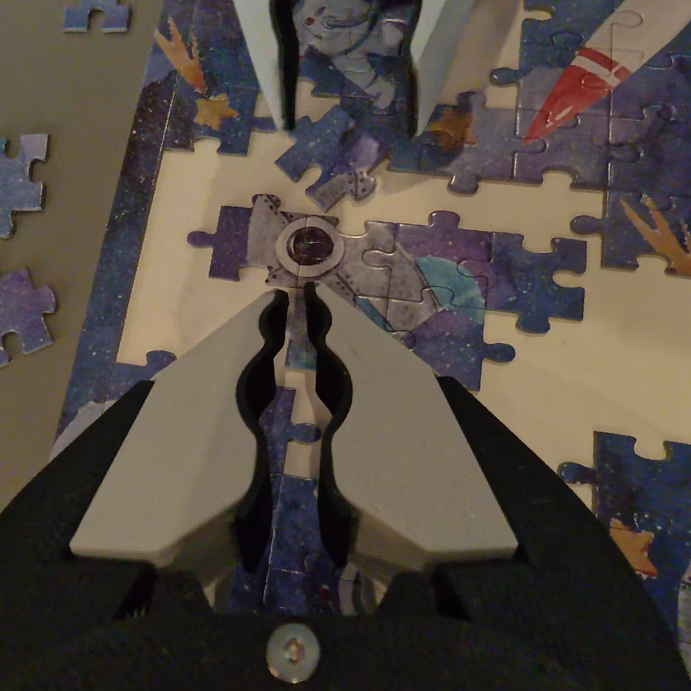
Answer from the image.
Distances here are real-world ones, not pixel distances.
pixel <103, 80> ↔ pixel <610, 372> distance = 21.0 cm
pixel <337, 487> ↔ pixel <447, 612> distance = 2.2 cm
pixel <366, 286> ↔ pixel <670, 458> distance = 10.5 cm
